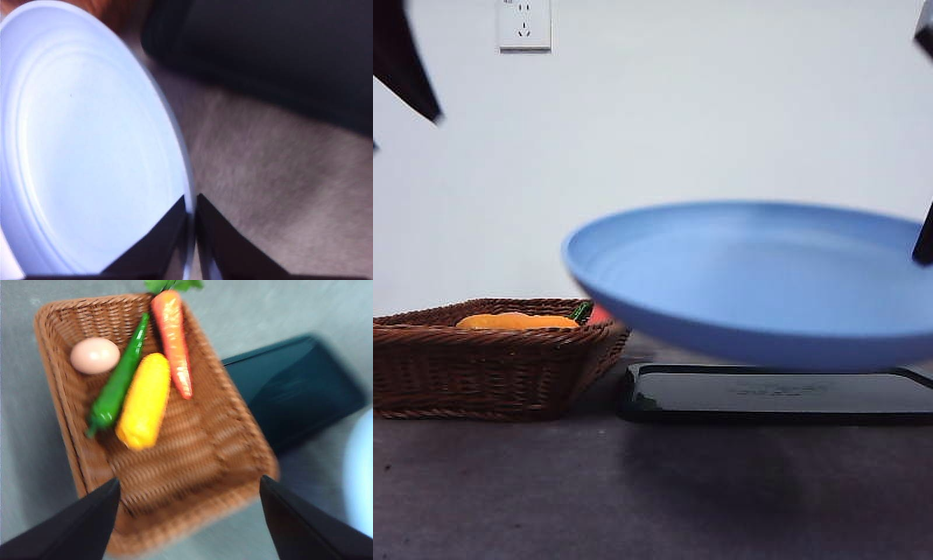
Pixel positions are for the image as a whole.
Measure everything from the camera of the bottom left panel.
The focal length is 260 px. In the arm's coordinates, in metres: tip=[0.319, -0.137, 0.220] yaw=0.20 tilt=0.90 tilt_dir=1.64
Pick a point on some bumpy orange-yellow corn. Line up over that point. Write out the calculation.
Bumpy orange-yellow corn: at (145, 407)
Going straight down, the gripper lands at: (169, 528)
Gap right in the image: about -0.033 m
Gap up in the image: about 0.125 m
Image right, in the arm's axes = (cos(yaw), sin(yaw)) = (cos(0.20), sin(0.20)) = (0.980, 0.199)
Image up, in the arm's axes = (-sin(yaw), cos(yaw)) = (-0.199, 0.980)
Move = gap right * image right + gap up * image up = -0.033 * (0.980, 0.199) + 0.125 * (-0.199, 0.980) = (-0.057, 0.116) m
Goal = tip + move = (0.319, -0.137) + (-0.057, 0.116) = (0.262, -0.021) m
Distance to move = sqrt((-0.057)^2 + 0.116^2) = 0.129 m
Lined up before the move (within 0.02 m)? 0.129 >= 0.02, so no
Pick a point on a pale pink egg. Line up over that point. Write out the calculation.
Pale pink egg: at (94, 355)
Going straight down, the gripper lands at: (169, 528)
Gap right in the image: about -0.099 m
Gap up in the image: about 0.197 m
Image right, in the arm's axes = (cos(yaw), sin(yaw)) = (cos(0.20), sin(0.20)) = (0.980, 0.199)
Image up, in the arm's axes = (-sin(yaw), cos(yaw)) = (-0.199, 0.980)
Move = gap right * image right + gap up * image up = -0.099 * (0.980, 0.199) + 0.197 * (-0.199, 0.980) = (-0.136, 0.173) m
Goal = tip + move = (0.319, -0.137) + (-0.136, 0.173) = (0.183, 0.036) m
Distance to move = sqrt((-0.136)^2 + 0.173^2) = 0.220 m
Lined up before the move (within 0.02 m)? 0.220 >= 0.02, so no
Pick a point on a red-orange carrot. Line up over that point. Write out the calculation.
Red-orange carrot: at (175, 338)
Going straight down, the gripper lands at: (169, 528)
Gap right in the image: about -0.002 m
Gap up in the image: about 0.234 m
Image right, in the arm's axes = (cos(yaw), sin(yaw)) = (cos(0.20), sin(0.20)) = (0.980, 0.199)
Image up, in the arm's axes = (-sin(yaw), cos(yaw)) = (-0.199, 0.980)
Move = gap right * image right + gap up * image up = -0.002 * (0.980, 0.199) + 0.234 * (-0.199, 0.980) = (-0.049, 0.229) m
Goal = tip + move = (0.319, -0.137) + (-0.049, 0.229) = (0.270, 0.092) m
Distance to move = sqrt((-0.049)^2 + 0.229^2) = 0.234 m
Lined up before the move (within 0.02 m)? 0.234 >= 0.02, so no
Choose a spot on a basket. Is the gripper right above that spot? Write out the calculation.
Basket: at (192, 456)
Going straight down, the gripper lands at: (169, 528)
Gap right in the image: about 0.030 m
Gap up in the image: about 0.093 m
Image right, in the arm's axes = (cos(yaw), sin(yaw)) = (cos(0.20), sin(0.20)) = (0.980, 0.199)
Image up, in the arm's axes = (-sin(yaw), cos(yaw)) = (-0.199, 0.980)
Move = gap right * image right + gap up * image up = 0.030 * (0.980, 0.199) + 0.093 * (-0.199, 0.980) = (0.011, 0.097) m
Goal = tip + move = (0.319, -0.137) + (0.011, 0.097) = (0.330, -0.040) m
Distance to move = sqrt(0.011^2 + 0.097^2) = 0.098 m
Lined up (within 0.02 m)? 0.098 >= 0.02, so no
